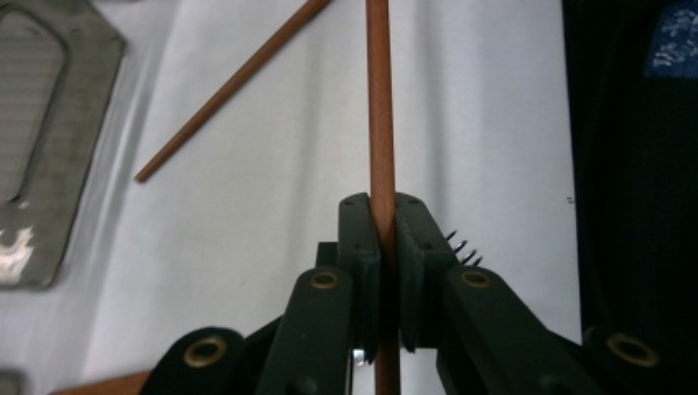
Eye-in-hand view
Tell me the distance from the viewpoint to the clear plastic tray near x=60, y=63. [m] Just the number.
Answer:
0.169
